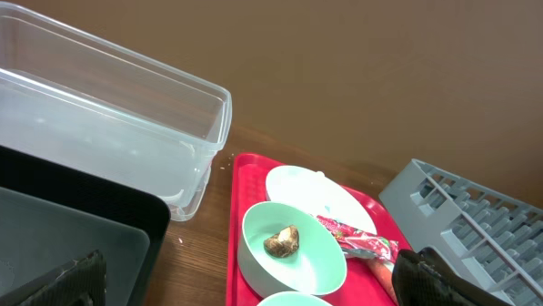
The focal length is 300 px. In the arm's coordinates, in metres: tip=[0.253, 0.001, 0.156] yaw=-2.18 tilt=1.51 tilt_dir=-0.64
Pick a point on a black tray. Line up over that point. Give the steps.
Black tray: at (52, 232)
Where the gripper would land: below the image
Error right in the image ≈ -0.119 m
Error up in the image ≈ 0.125 m
Image right, in the arm's axes = (cos(yaw), sin(yaw)) = (cos(-2.18), sin(-2.18)) = (-0.572, -0.820)
Image up, in the arm's axes = (-sin(yaw), cos(yaw)) = (0.820, -0.572)
Move = error right * image right + error up * image up = -0.119 * (-0.572, -0.820) + 0.125 * (0.820, -0.572) = (0.171, 0.026) m
New position = tip + move = (0.253, 0.001) + (0.171, 0.026) = (0.424, 0.027) m
Length of the move = sqrt(0.171^2 + 0.026^2) = 0.173 m
Lined up to begin with (within 0.02 m)? 0.173 >= 0.02, so no
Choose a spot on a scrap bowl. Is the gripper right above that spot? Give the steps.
Scrap bowl: at (293, 250)
Where the gripper would land: below the image
Error right in the image ≈ 0.114 m
Error up in the image ≈ 0.174 m
Image right, in the arm's axes = (cos(yaw), sin(yaw)) = (cos(-2.18), sin(-2.18)) = (-0.572, -0.820)
Image up, in the arm's axes = (-sin(yaw), cos(yaw)) = (0.820, -0.572)
Move = error right * image right + error up * image up = 0.114 * (-0.572, -0.820) + 0.174 * (0.820, -0.572) = (0.077, -0.193) m
New position = tip + move = (0.253, 0.001) + (0.077, -0.193) = (0.330, -0.192) m
Length of the move = sqrt(0.077^2 + (-0.193)^2) = 0.208 m
Lined up (within 0.02 m)? 0.208 >= 0.02, so no
